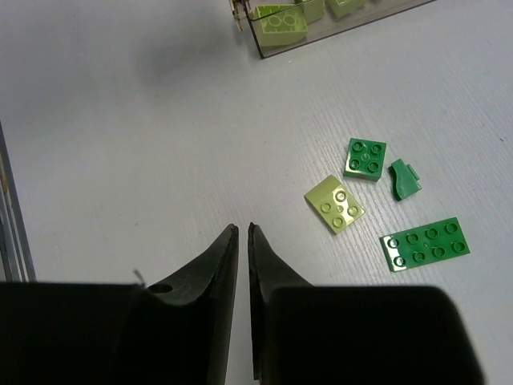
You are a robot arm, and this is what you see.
### If the green fragment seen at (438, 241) were turned to face toward the square green brick seen at (330, 198), which way would it face in the image, left or right?
1: left
2: right
1: left

### If the image were rotated by four quarter turns, would the green fragment sit on the right or left?
1: left
2: right
2: right

